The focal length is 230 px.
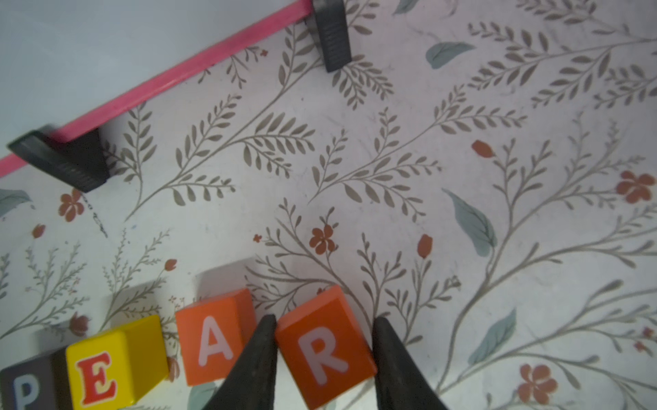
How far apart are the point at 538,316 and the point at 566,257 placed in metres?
0.027

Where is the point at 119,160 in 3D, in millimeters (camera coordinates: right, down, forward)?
(-115, -22, 129)

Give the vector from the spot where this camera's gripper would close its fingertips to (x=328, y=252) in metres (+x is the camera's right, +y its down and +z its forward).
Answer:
(0.001, -0.028, 0.017)

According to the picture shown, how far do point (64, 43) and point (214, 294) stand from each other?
0.369 feet

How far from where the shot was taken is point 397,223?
0.109 metres

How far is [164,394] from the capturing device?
4.49 inches

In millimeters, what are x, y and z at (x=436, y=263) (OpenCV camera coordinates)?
(51, 26, 106)

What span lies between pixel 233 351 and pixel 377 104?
0.125m

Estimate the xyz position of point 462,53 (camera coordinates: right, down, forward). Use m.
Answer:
(0.068, -0.069, 0.114)

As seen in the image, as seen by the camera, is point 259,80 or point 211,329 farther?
point 259,80

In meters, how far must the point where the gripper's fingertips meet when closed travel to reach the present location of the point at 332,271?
0.025

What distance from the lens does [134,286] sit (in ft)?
0.396

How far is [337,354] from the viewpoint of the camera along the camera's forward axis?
0.286 feet

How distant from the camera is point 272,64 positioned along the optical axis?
12.4 cm

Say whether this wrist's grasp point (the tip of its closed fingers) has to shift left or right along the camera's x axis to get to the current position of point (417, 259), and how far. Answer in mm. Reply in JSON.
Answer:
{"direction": "right", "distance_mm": 42}

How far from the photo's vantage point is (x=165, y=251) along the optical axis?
0.121 metres

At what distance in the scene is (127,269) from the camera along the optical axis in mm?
122

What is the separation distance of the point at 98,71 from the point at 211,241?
0.268 ft

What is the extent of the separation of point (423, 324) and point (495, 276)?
1.49 inches

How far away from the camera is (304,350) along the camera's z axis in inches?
3.46

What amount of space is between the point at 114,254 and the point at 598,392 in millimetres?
233

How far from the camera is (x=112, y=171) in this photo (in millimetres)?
129

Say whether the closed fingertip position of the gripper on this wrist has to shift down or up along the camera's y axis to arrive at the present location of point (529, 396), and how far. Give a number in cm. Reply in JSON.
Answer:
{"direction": "down", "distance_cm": 2.6}
